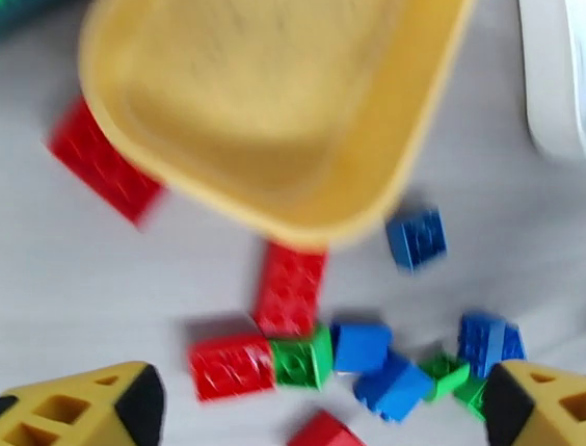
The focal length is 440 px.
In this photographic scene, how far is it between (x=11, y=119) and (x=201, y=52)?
115 millimetres

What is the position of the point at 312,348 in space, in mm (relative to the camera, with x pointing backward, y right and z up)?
(-244, 11, -72)

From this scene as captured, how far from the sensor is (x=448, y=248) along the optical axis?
313 mm

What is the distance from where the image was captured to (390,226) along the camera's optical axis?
280mm

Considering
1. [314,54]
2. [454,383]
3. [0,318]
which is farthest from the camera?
[454,383]

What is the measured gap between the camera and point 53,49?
0.647ft

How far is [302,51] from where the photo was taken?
248 mm

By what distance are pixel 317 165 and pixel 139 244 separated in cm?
11.3

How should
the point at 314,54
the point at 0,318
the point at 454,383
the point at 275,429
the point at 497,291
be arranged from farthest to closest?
the point at 497,291, the point at 454,383, the point at 275,429, the point at 314,54, the point at 0,318

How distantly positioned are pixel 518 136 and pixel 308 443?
29.6cm

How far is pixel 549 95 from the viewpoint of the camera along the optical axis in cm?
29.4

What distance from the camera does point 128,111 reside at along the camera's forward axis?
8.36 inches

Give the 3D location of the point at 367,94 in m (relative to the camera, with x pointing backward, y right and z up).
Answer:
(-0.259, 0.046, 0.079)

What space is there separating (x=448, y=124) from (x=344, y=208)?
0.14 metres

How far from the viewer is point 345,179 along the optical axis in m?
0.24

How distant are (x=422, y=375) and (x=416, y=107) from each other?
17.8 cm

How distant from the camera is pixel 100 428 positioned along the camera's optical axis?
6.6cm

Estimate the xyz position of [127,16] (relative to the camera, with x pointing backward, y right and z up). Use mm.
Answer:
(-180, -81, 96)

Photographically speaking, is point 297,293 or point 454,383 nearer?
point 297,293

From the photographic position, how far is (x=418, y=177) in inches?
11.59

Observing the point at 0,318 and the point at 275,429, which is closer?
the point at 0,318

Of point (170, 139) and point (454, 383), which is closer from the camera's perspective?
point (170, 139)

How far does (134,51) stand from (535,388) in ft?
0.75
